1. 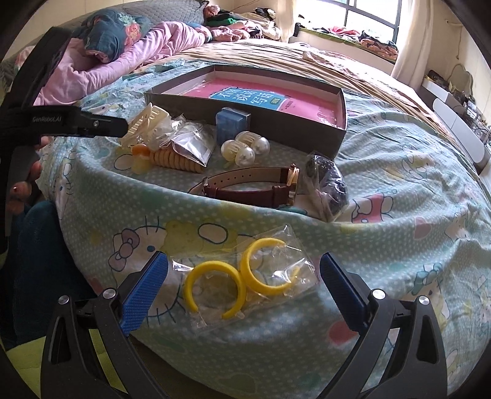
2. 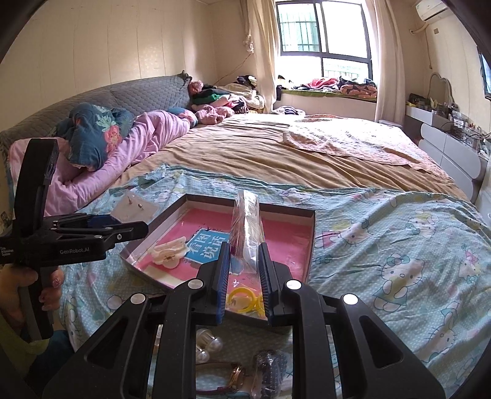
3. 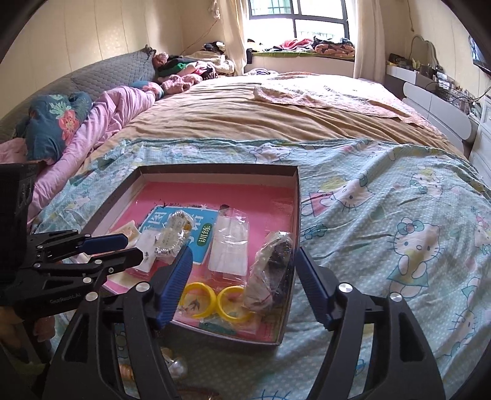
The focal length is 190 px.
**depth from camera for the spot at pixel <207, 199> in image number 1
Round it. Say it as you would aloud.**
Thirteen centimetres.

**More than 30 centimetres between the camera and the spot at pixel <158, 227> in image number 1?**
No.

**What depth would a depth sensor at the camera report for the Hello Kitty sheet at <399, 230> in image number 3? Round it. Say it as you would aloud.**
Eighteen centimetres.

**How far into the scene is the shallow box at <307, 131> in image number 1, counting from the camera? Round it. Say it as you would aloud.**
Nineteen centimetres.

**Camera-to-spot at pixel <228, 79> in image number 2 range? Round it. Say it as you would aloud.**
Two hundred forty-seven centimetres.

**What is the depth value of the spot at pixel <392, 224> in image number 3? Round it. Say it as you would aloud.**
Nineteen centimetres.

